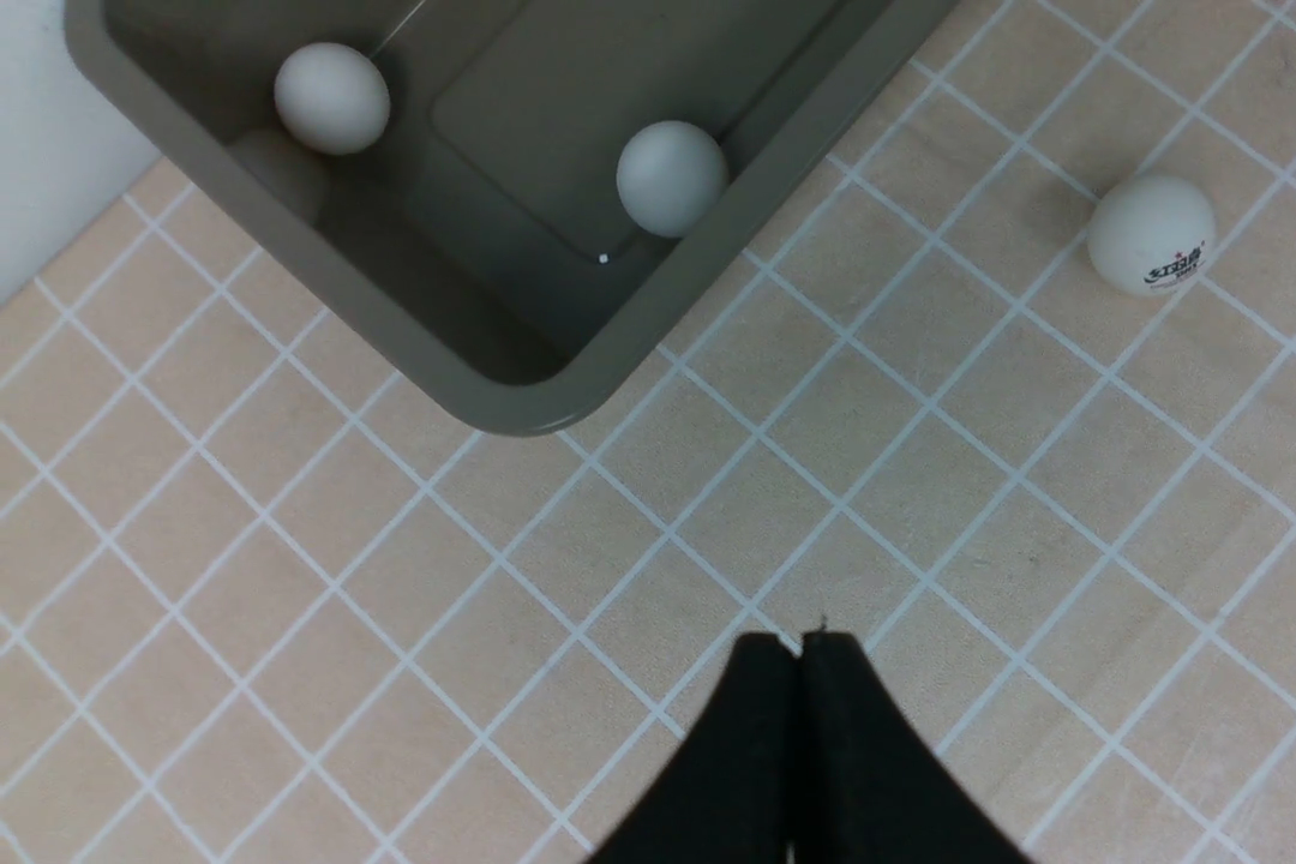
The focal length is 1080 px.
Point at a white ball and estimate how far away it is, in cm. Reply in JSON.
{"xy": [1155, 217], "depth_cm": 34.6}
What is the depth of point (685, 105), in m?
0.412
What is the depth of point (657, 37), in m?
0.419
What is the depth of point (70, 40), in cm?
34.7
